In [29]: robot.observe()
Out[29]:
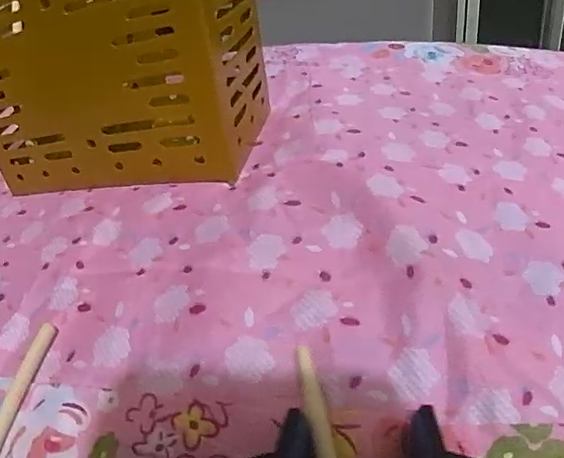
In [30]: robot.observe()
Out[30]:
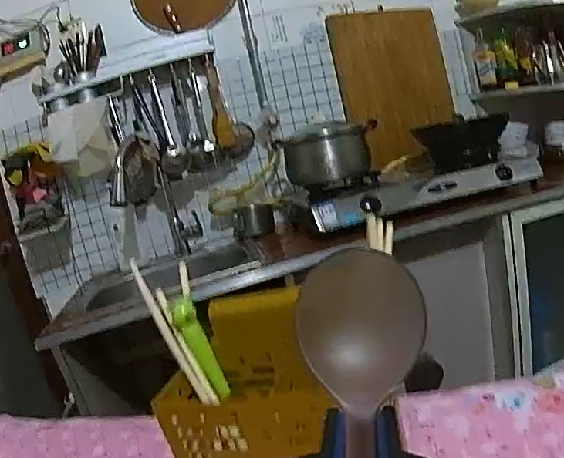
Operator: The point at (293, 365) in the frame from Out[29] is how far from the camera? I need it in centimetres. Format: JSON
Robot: {"value_cm": 13.8}
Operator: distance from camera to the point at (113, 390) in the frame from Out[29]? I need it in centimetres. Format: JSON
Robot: {"value_cm": 14.2}
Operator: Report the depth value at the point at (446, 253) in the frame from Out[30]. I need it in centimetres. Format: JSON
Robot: {"value_cm": 122.5}
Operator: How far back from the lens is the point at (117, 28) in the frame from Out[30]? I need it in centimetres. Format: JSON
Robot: {"value_cm": 147.4}
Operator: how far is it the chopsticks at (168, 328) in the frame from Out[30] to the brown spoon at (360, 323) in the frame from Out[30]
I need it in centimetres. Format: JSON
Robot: {"value_cm": 24.2}
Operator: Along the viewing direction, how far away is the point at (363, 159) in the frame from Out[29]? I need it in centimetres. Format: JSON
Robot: {"value_cm": 21.4}
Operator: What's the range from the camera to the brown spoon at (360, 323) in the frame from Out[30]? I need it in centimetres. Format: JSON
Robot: {"value_cm": 13.3}
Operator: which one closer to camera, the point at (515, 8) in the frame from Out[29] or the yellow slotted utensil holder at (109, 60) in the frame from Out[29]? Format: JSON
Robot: {"value": "yellow slotted utensil holder at (109, 60) in the frame from Out[29]"}
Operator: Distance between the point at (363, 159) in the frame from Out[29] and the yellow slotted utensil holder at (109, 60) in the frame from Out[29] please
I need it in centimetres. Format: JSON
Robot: {"value_cm": 12.4}
